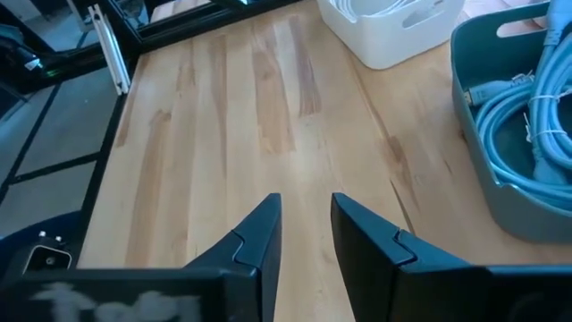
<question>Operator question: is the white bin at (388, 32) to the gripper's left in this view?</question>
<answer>Nope.</answer>
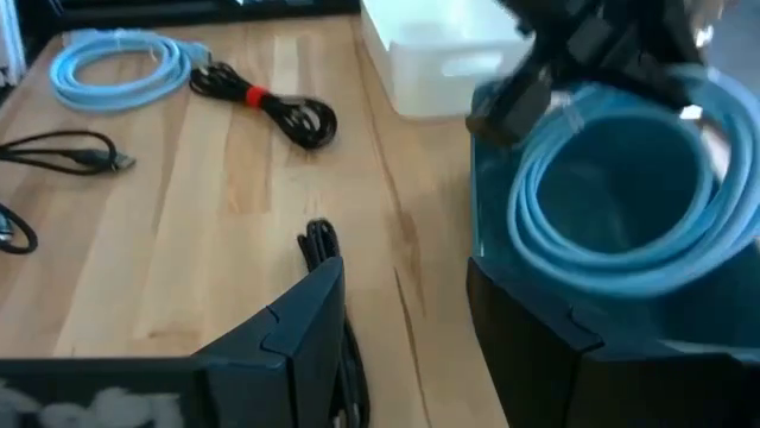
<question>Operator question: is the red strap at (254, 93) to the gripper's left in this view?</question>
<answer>Yep.</answer>
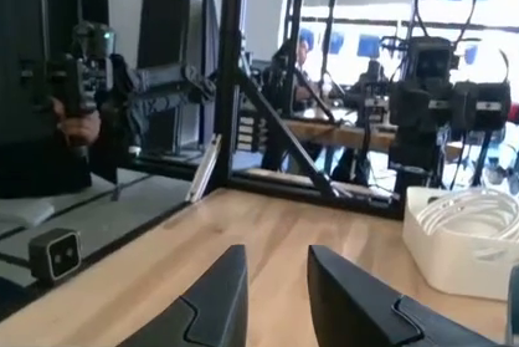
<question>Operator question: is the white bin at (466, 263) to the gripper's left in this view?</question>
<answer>Nope.</answer>
